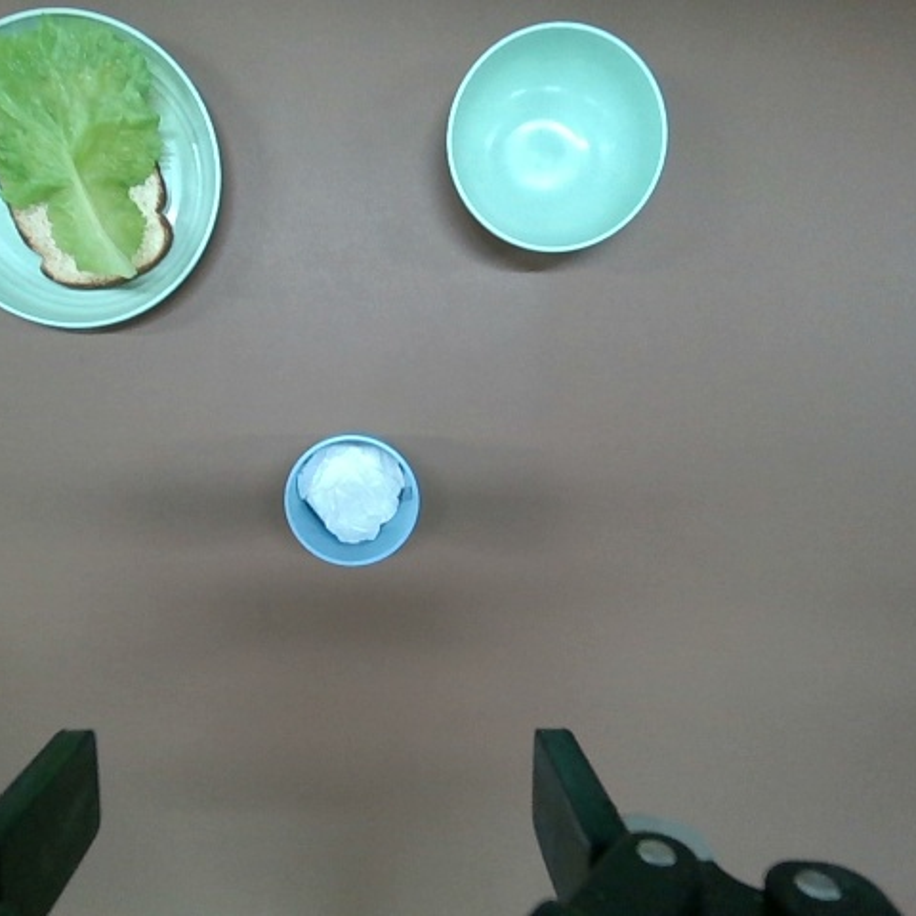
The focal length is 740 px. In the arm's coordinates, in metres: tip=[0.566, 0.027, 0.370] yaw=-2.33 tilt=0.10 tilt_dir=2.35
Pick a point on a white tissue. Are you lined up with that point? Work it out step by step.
White tissue: pixel (352, 485)
Going straight down, the gripper lands at: (350, 466)
Offset right in the image ≈ 0.001 m
Offset up in the image ≈ -0.013 m
Image right, in the arm's axes = (cos(yaw), sin(yaw)) = (cos(-2.33), sin(-2.33)) = (-0.688, -0.725)
Image up, in the arm's axes = (-sin(yaw), cos(yaw)) = (0.725, -0.688)
Move = offset right · image right + offset up · image up = 0.001 · (-0.688, -0.725) + (-0.013) · (0.725, -0.688) = (-0.010, 0.008) m
New position = tip + move = (0.566, 0.027) + (-0.010, 0.008) = (0.556, 0.035) m
Distance to move = √((-0.010)² + 0.008²) = 0.013 m
Lined up (within 0.02 m)? 0.013 < 0.02, so yes
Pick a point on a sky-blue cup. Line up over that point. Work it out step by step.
Sky-blue cup: pixel (306, 523)
Going straight down, the gripper lands at: (350, 466)
Offset right in the image ≈ -0.030 m
Offset up in the image ≈ -0.038 m
Image right, in the arm's axes = (cos(yaw), sin(yaw)) = (cos(-2.33), sin(-2.33)) = (-0.688, -0.725)
Image up, in the arm's axes = (-sin(yaw), cos(yaw)) = (0.725, -0.688)
Move = offset right · image right + offset up · image up = -0.030 · (-0.688, -0.725) + (-0.038) · (0.725, -0.688) = (-0.007, 0.048) m
New position = tip + move = (0.566, 0.027) + (-0.007, 0.048) = (0.559, 0.075) m
Distance to move = √((-0.007)² + 0.048²) = 0.049 m
Lined up to begin with (within 0.02 m)? 0.049 ≥ 0.02, so no
